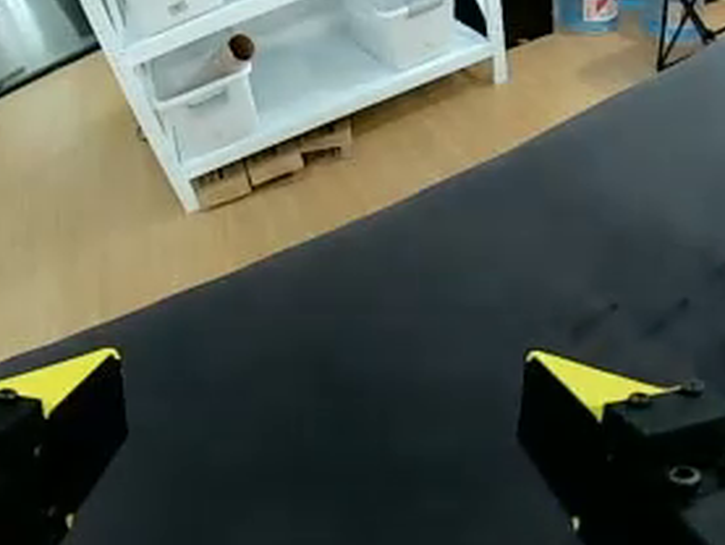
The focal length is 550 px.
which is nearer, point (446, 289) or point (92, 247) That's point (446, 289).
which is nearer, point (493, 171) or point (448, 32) That's point (493, 171).
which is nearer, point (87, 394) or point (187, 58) That's point (87, 394).
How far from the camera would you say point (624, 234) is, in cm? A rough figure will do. Maybe 40 centimeters.
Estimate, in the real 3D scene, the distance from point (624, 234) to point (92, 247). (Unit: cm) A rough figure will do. Roughly 157 centimeters.
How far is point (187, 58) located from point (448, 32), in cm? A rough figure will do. 81 centimeters or so.
